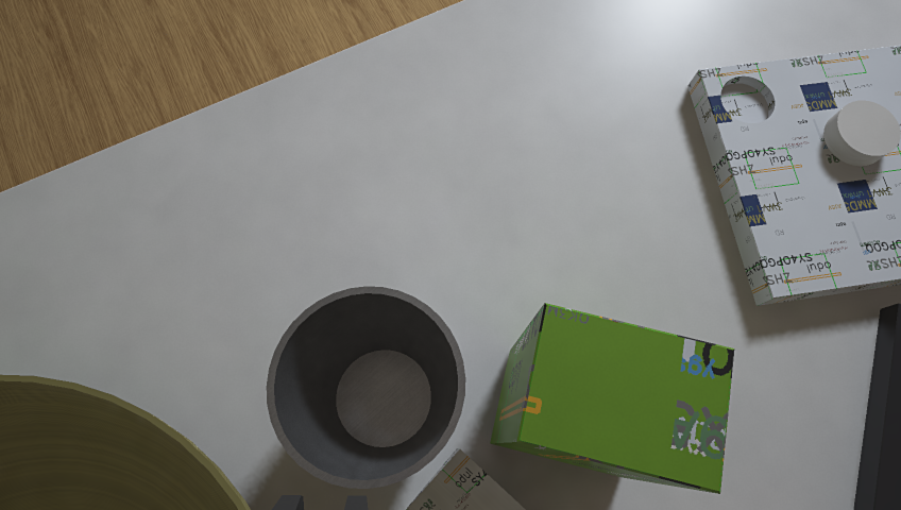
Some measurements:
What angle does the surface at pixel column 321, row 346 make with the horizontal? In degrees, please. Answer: 81°
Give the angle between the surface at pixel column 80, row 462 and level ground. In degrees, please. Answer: 38°
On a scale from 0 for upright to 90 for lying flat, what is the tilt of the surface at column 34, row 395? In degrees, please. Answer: 25°
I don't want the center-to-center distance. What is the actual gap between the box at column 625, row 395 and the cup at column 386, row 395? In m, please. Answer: 0.019 meters
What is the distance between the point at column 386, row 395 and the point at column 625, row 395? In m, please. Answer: 0.141 meters
